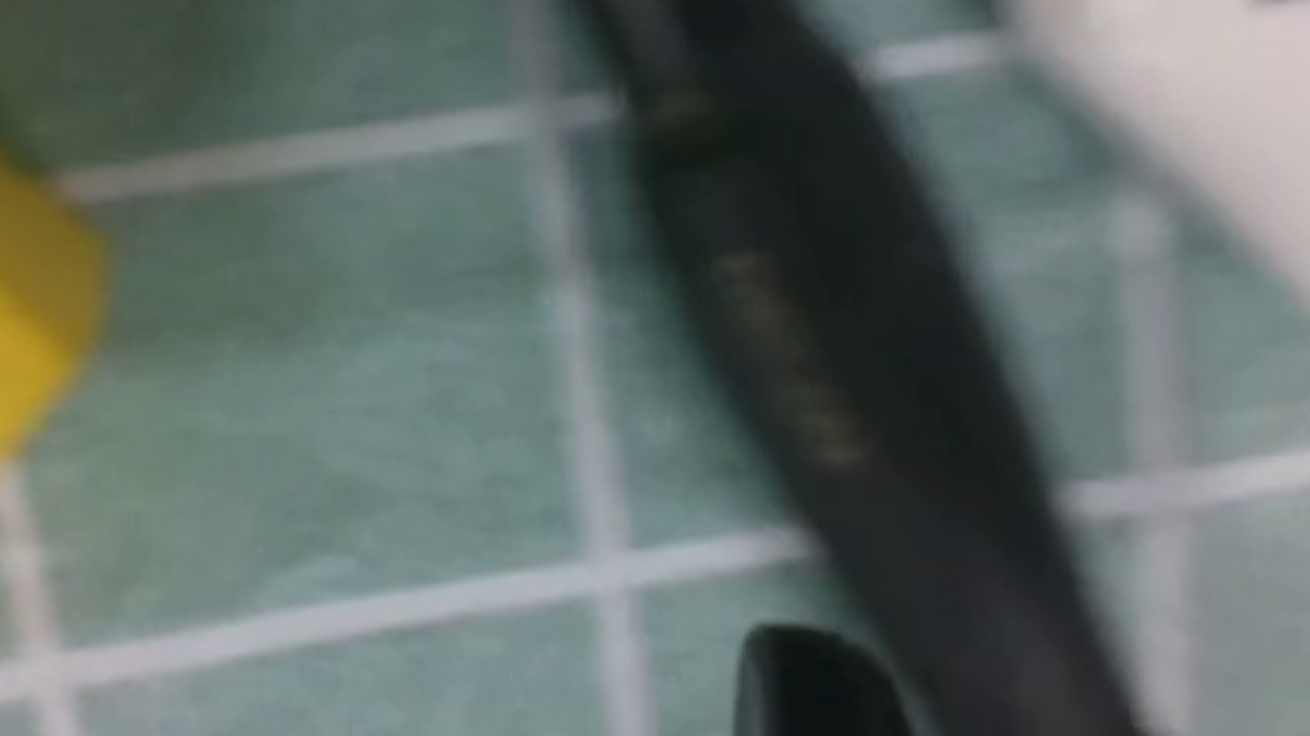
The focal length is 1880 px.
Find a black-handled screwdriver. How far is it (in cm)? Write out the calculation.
Position in the image: (790, 209)
Opposite edges: (714, 367), (952, 254)
Span in the image = √((952 − 714)² + (367 − 254)²) = 263 px
Physical span ≈ 1.9 cm
Distance = focal length × physical span ÷ span in the image = 1880 × 1.9 ÷ 263 = 13.6 cm
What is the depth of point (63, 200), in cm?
14.4
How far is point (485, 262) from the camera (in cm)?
14.9
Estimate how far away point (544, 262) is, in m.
0.150
